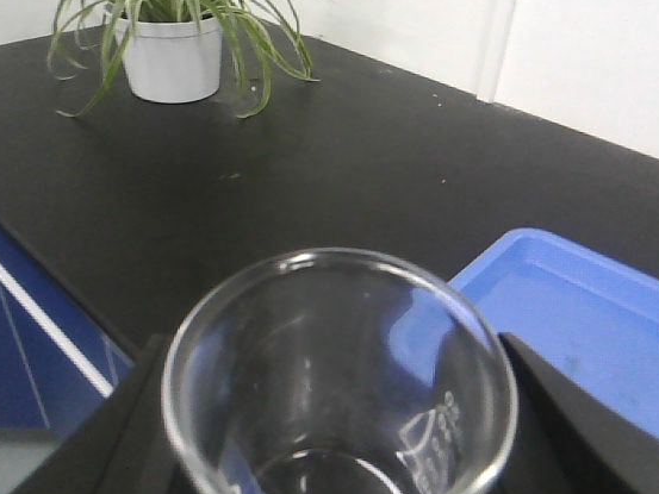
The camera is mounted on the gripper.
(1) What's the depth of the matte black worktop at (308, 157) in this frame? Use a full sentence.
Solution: From where the picture was taken, the matte black worktop at (308, 157) is about 82.8 cm away.
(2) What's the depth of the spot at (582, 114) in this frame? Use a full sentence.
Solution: From where the picture was taken, the spot at (582, 114) is about 92.9 cm away.
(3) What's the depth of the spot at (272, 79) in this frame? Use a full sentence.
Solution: From where the picture was taken, the spot at (272, 79) is about 105.8 cm away.
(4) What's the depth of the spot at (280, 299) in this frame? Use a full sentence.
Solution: From where the picture was taken, the spot at (280, 299) is about 11.6 cm away.
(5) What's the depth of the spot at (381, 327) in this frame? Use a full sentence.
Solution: From where the picture was taken, the spot at (381, 327) is about 12.0 cm away.
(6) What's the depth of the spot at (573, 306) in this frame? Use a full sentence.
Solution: From where the picture was taken, the spot at (573, 306) is about 60.1 cm away.
